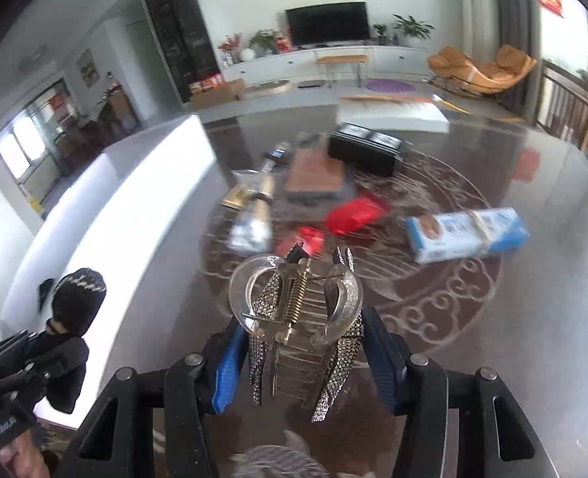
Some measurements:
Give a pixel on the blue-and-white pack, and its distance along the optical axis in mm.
(466, 234), 190mm
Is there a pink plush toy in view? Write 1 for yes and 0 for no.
0
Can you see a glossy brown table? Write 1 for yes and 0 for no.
1
